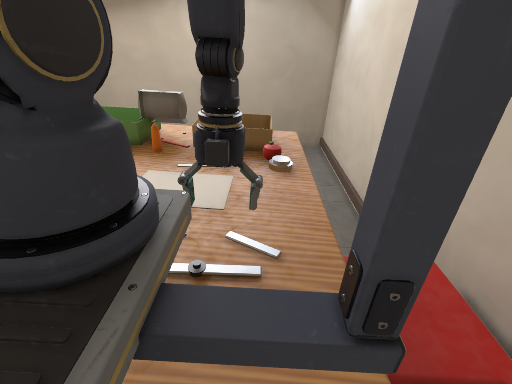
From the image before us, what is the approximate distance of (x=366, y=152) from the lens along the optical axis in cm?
204.2

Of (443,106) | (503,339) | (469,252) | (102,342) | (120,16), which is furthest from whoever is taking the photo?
(120,16)

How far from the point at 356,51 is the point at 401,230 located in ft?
8.866

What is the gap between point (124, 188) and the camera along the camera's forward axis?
0.625 ft

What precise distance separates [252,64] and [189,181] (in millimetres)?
3018

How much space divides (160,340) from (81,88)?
157 millimetres

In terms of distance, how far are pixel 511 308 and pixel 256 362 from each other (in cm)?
106.2

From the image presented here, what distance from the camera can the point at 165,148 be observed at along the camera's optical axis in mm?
1164

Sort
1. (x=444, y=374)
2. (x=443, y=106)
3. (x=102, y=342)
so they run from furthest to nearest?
(x=444, y=374) → (x=102, y=342) → (x=443, y=106)

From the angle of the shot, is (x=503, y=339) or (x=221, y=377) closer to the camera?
(x=221, y=377)

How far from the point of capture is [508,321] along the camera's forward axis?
851 mm

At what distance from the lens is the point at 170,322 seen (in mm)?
175

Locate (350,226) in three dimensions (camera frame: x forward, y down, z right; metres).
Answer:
(1.991, 0.251, 0.687)

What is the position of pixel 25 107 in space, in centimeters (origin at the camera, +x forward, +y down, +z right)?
(14.1, -4.3, -11.9)

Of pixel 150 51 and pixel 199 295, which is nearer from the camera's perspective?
pixel 199 295

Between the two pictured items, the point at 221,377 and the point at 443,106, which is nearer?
the point at 443,106

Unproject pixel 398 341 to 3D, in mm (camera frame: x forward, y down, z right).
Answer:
(171, 93, 89)

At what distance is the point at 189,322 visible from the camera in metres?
0.175

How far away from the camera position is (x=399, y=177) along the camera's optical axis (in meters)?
0.120

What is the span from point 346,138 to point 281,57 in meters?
1.267

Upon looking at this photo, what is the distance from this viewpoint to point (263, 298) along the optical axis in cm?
19.5

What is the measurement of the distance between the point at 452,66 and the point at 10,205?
21.5cm

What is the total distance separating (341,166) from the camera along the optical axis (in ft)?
8.631
